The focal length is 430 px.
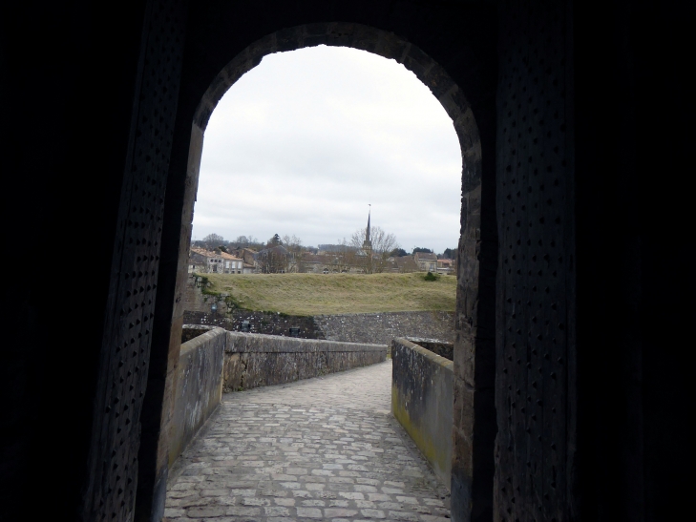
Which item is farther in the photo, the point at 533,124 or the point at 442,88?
the point at 442,88

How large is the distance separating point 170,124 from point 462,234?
2.00 m

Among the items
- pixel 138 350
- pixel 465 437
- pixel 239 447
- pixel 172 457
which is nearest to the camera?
pixel 138 350

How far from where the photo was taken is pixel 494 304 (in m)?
2.70

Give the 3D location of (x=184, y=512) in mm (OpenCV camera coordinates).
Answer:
(-1032, 1593, 2743)

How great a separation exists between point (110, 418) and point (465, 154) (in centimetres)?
260

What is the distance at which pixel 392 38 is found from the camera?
2.81 m

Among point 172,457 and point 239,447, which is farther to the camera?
point 239,447

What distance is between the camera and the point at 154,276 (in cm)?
236

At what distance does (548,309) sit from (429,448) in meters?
2.45

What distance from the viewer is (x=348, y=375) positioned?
11.4 metres

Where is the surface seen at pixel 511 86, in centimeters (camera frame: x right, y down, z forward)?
(95, -101, 252)

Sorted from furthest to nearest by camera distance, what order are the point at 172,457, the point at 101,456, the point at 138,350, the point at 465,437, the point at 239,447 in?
the point at 239,447 > the point at 172,457 > the point at 465,437 > the point at 138,350 > the point at 101,456

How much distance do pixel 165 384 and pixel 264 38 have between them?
219cm

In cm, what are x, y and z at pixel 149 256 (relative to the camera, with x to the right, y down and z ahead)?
(-103, -2, 226)

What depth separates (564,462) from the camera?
5.74 feet

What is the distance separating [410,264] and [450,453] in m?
60.6

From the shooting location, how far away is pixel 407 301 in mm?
33932

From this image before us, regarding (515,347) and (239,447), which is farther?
(239,447)

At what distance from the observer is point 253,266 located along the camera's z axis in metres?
71.2

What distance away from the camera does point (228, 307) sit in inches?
1101

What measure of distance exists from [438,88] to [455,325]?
1.65 metres

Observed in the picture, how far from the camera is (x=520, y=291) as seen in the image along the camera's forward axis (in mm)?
2216
